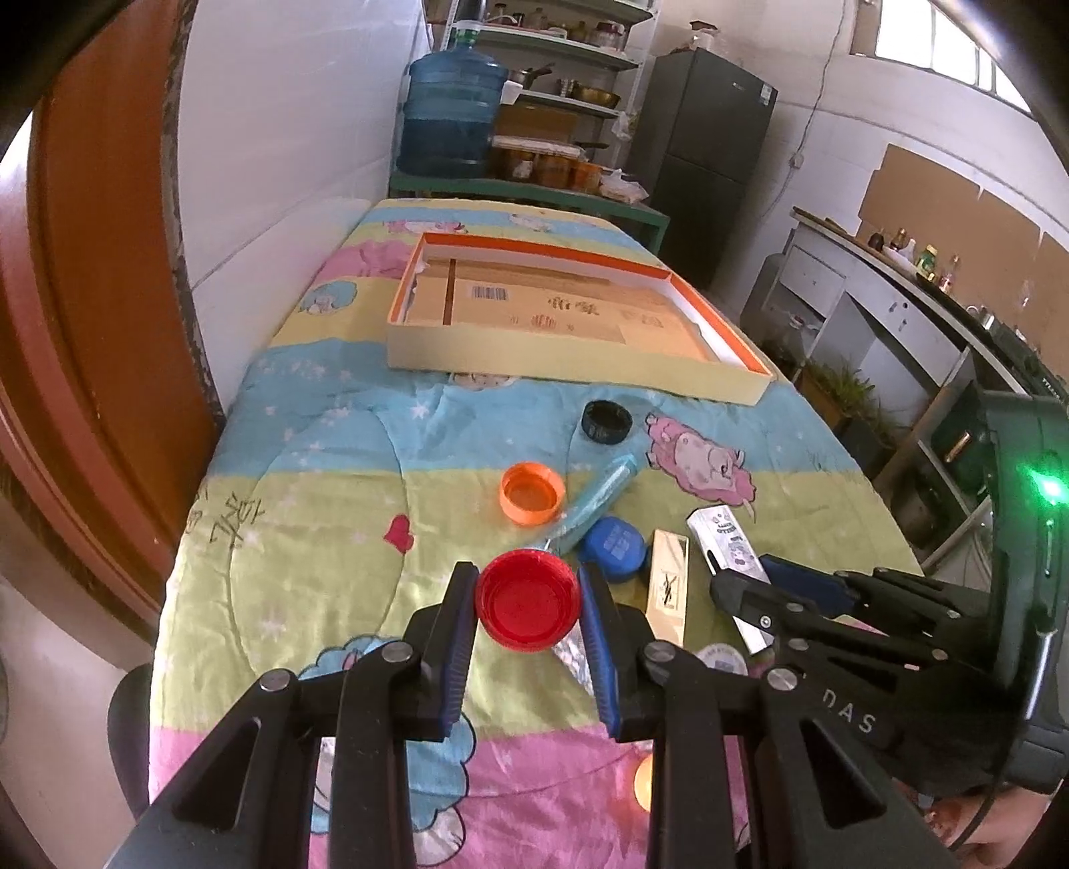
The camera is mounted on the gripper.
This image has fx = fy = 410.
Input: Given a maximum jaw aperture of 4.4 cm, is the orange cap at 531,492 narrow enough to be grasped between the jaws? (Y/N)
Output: Y
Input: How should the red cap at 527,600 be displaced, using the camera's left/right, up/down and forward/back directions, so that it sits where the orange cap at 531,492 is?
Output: 0.2 cm to the right, 2.5 cm up and 8.7 cm forward
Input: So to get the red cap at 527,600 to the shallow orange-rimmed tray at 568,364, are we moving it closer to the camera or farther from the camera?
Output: farther
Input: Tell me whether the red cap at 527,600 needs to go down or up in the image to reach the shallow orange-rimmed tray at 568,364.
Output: up
